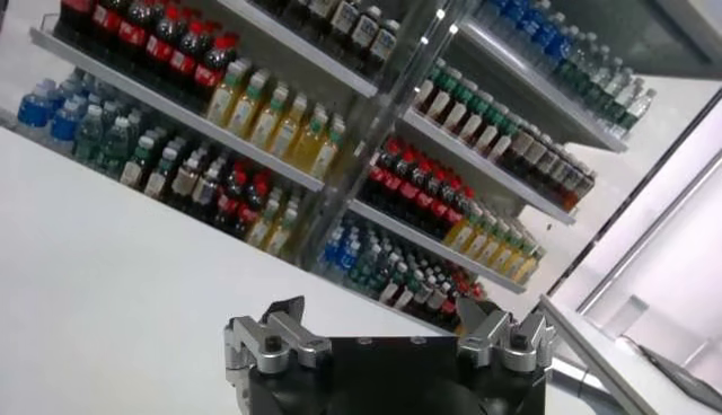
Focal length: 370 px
Give the depth of the surface at (125, 148) relative to the camera.
A: 0.80 m
B: 1.14 m
B

Measure the straight-line distance from the surface at (656, 369) to the surface at (21, 88).
A: 2.57 m
B: 4.87 m
C: 9.24 m
A

Give me the depth of the surface at (290, 240).
A: 0.91 m
B: 1.34 m
C: 1.98 m
D: 0.62 m
B

How far away does the surface at (656, 369) sit from the point where this was shot?
A: 1.42 m
B: 4.52 m
C: 0.80 m
D: 2.54 m
A

Say the depth of the surface at (21, 88).
A: 1.31 m
B: 2.27 m
A

